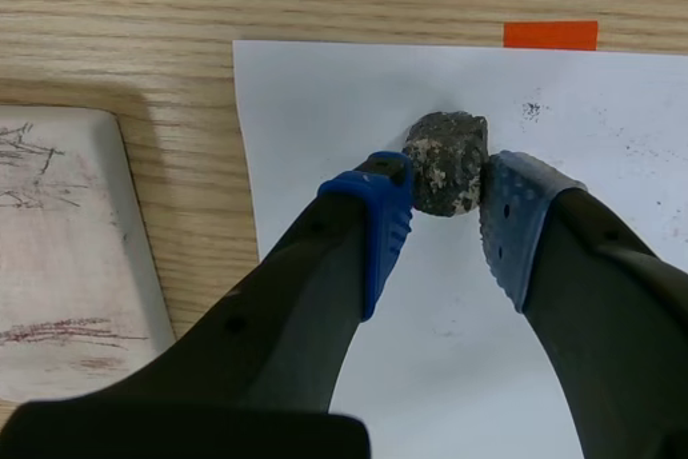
How far should the jaws open to grab the dark speckled mineral, in cm? Leave out the unit.

1.9

How far from the camera would you say the dark speckled mineral is, in cm? Leave out the unit.

13.3

